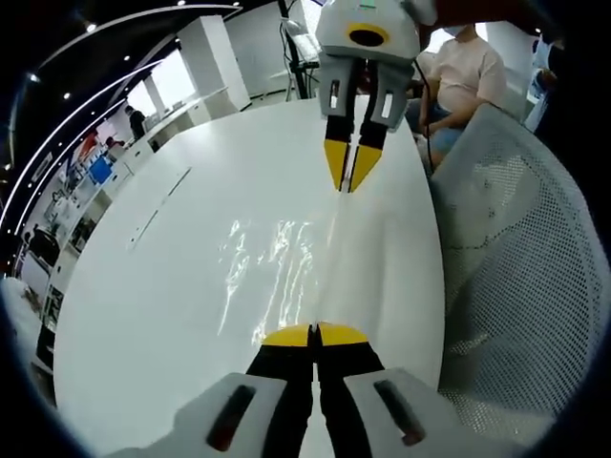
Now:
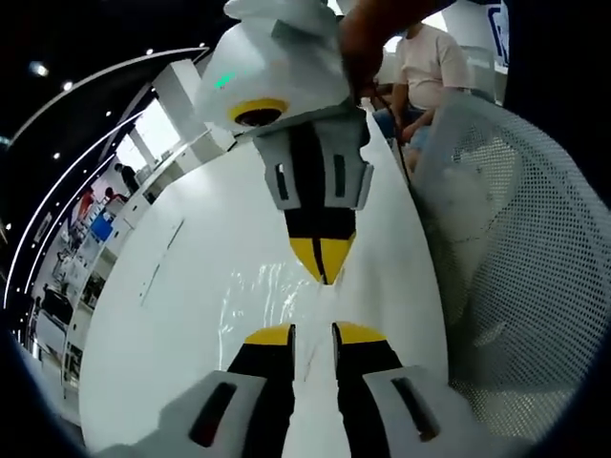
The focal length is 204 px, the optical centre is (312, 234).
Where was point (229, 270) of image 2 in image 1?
[233, 226]
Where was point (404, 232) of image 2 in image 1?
[416, 222]
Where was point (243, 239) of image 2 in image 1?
[252, 197]
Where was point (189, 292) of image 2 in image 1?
[185, 243]
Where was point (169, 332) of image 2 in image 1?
[157, 282]
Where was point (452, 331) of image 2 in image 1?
[445, 327]
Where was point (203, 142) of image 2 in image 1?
[218, 98]
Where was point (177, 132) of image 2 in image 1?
[193, 84]
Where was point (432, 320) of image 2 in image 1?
[431, 311]
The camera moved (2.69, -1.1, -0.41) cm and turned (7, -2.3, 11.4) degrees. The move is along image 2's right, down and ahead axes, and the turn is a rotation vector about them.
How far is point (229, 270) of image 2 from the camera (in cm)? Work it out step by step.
Same point in image 1: (233, 226)
Lens distortion: too large to triangulate
Estimated depth: about 31.9 cm
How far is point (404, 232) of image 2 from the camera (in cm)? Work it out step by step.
Same point in image 1: (416, 222)
Lens distortion: too large to triangulate
Estimated depth: about 24.9 cm
